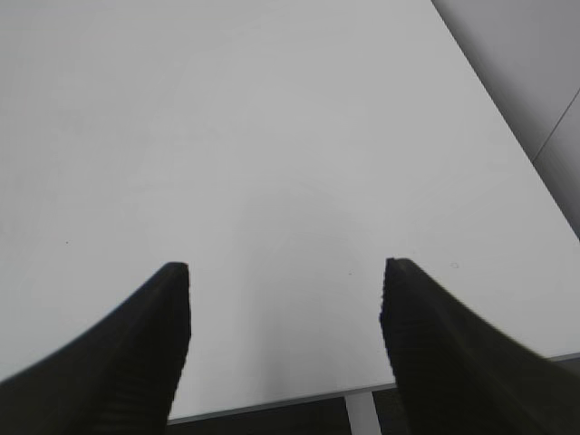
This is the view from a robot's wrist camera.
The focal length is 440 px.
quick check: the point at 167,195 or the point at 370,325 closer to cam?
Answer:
point at 370,325
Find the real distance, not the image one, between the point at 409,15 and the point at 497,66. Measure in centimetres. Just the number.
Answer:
13.6
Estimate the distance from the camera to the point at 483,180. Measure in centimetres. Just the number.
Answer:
43.6
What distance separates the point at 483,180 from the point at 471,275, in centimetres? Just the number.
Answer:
10.9
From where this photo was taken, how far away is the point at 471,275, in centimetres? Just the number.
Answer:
37.5
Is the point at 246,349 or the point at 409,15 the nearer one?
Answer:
point at 246,349
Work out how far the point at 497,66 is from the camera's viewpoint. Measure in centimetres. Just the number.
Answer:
56.1
